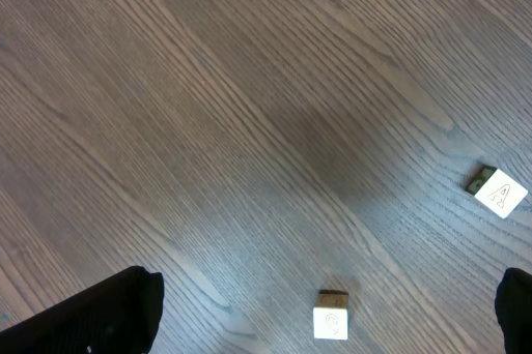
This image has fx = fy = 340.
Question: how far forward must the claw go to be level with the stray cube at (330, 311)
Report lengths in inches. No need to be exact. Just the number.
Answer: 6

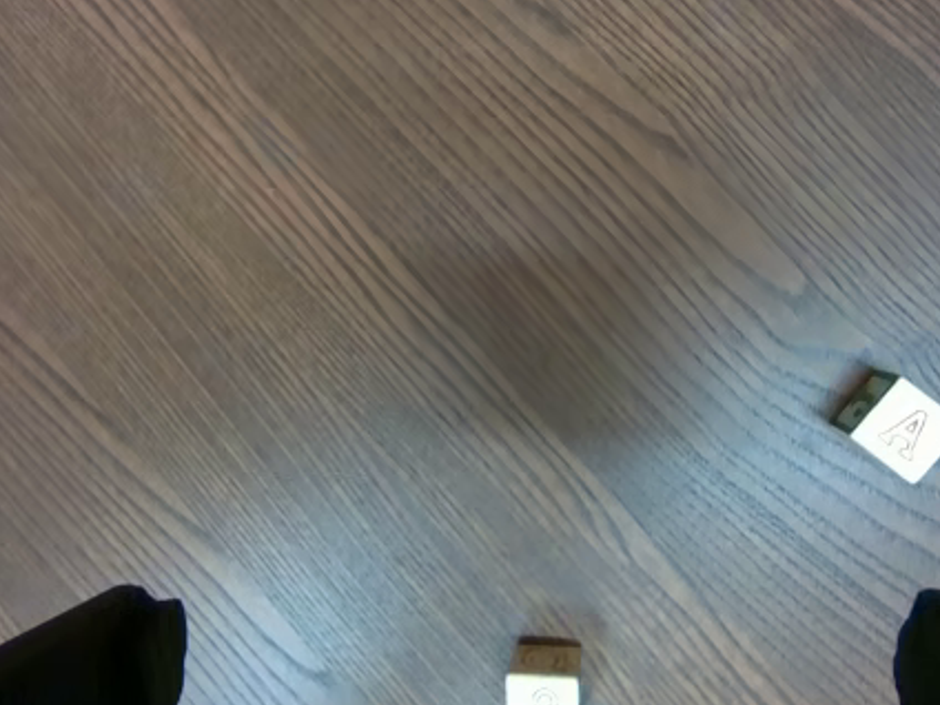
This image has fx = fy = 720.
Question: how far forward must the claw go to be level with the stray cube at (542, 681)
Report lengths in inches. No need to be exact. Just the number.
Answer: 6

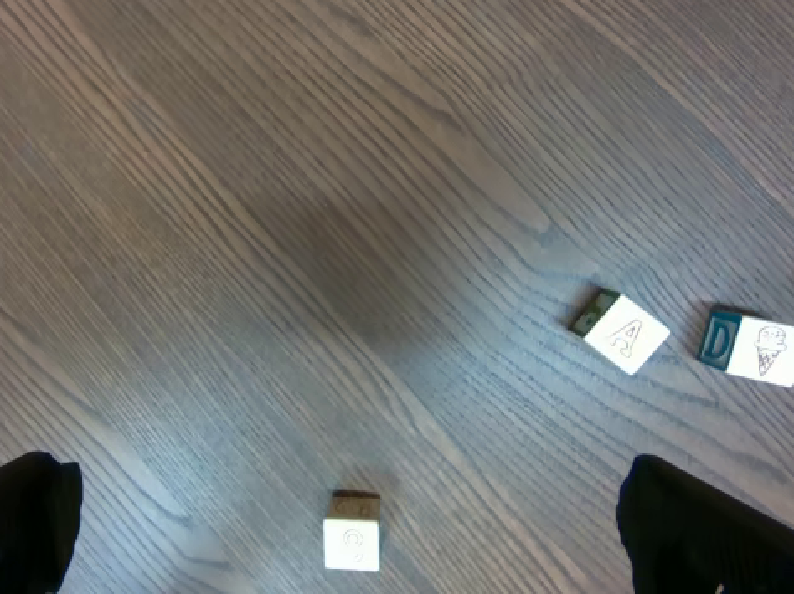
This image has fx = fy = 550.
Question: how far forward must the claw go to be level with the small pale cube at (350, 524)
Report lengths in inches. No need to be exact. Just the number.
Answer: 6

